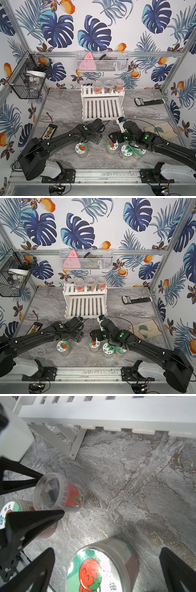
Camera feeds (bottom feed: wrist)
Gripper needs to go left or right to reach the tomato-lidded container located at (97, 569)?
Answer:
left
I need the approach-axis distance from the fingertips to the seed container located at (58, 493). (Unit: cm) Round it.
Answer:
around 10 centimetres
Tell me the distance between the camera and the tomato-lidded container located at (97, 569). (Unit: cm) Round it.
Answer:
around 13 centimetres
Does the seed container located at (58, 493) sit on the left-hand side of the gripper in this picture? Reply YES or NO.
Answer:
YES
